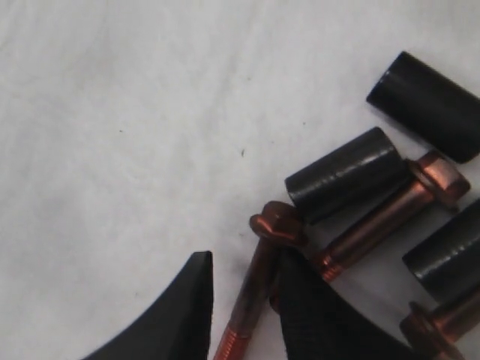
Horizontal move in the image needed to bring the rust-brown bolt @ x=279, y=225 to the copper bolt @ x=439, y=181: right.
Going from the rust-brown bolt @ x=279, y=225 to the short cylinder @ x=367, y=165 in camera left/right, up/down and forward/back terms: 1.0 inches right, 0.7 inches up and 0.2 inches back.
